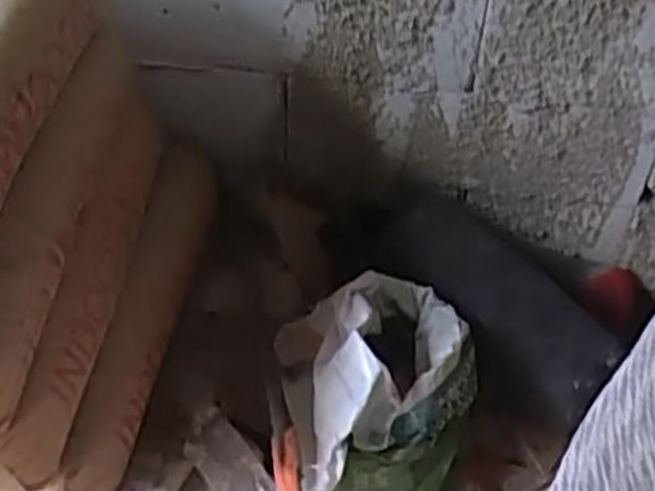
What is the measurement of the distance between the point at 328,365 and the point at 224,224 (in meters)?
0.34

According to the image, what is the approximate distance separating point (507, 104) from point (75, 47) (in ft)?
2.11

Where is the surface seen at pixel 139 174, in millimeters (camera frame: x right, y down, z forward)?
(-267, -100, 1260)

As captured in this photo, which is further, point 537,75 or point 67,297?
point 537,75

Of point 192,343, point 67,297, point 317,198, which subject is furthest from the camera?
point 317,198

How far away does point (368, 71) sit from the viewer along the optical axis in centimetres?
133.2

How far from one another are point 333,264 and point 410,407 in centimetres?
37.7

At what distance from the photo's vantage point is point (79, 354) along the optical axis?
1.07m

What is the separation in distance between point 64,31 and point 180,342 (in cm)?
50.1

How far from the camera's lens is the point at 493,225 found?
1.49 m

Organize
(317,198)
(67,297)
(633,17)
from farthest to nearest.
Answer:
(317,198), (633,17), (67,297)

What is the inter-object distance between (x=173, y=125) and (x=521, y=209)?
1.946 feet

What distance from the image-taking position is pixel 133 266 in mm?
1233

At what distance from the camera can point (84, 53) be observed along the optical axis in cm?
110.0

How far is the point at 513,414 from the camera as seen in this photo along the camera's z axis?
1337 mm

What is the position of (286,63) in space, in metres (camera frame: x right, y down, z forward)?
(-0.062, -0.278, 1.342)

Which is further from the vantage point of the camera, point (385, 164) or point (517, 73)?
point (385, 164)

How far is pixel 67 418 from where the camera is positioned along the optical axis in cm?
104.0

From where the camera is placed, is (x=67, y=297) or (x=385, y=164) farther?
(x=385, y=164)

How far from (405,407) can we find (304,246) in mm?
398

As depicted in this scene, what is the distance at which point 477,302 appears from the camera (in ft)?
4.44

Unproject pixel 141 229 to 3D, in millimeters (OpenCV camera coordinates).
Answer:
(-261, -23, 1252)

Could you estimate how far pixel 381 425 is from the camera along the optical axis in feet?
3.75
